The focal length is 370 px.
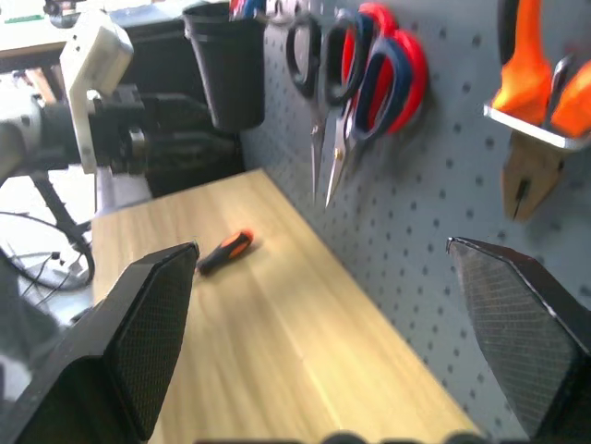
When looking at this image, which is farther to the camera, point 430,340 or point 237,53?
point 237,53

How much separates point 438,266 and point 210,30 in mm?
294

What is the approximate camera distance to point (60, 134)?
10.58 inches

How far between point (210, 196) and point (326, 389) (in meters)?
0.378

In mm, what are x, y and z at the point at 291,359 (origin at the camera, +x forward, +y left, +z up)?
(354, -2, -135)

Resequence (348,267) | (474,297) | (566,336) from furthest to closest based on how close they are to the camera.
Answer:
1. (348,267)
2. (474,297)
3. (566,336)

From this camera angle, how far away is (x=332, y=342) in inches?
14.33

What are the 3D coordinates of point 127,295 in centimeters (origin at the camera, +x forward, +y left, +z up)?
(7.2, 3.2, -1.5)

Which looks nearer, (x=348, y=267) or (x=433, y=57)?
(x=433, y=57)

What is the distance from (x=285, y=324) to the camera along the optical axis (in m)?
0.388

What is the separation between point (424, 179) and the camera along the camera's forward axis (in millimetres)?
259

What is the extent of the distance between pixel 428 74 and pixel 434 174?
0.065 meters

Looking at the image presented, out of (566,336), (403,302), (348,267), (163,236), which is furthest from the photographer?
(163,236)

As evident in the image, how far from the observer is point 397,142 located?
27.4 centimetres

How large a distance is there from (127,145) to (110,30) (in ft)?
0.278

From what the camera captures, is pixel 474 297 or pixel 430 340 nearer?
pixel 474 297

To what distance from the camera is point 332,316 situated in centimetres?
38.8

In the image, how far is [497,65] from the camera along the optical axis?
0.604ft

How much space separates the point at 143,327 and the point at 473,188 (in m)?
0.212

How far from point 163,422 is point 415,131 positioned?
1.043 ft

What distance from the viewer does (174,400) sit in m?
0.334

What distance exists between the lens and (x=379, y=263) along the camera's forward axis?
35.6 cm

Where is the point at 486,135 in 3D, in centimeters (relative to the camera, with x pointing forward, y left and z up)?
(20.3, -11.1, 4.8)
